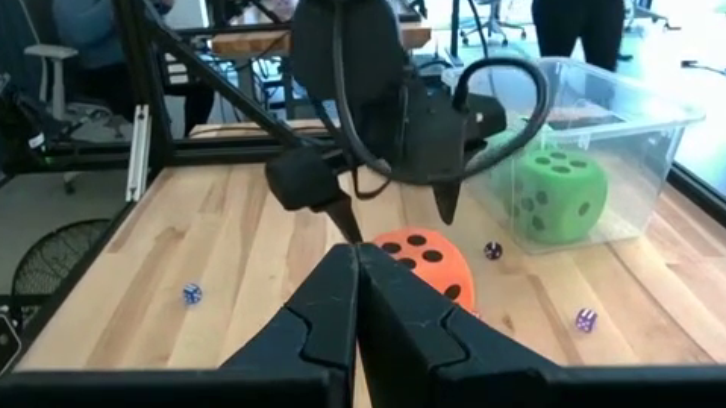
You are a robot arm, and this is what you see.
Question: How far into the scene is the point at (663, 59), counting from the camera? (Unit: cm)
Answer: 397.9cm

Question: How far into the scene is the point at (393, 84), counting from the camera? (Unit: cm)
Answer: 30.6cm

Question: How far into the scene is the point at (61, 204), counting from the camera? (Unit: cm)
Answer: 240.4cm

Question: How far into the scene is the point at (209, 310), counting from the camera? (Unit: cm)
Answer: 48.5cm

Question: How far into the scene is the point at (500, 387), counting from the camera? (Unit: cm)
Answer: 4.8cm

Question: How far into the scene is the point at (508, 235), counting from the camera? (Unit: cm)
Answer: 58.6cm

